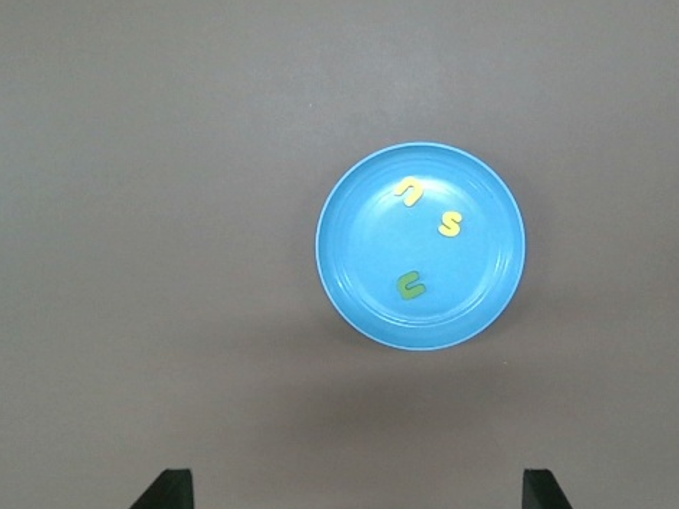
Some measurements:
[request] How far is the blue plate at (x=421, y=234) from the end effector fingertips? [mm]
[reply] 394 mm
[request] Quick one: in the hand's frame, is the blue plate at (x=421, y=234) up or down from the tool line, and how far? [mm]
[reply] 63 mm up
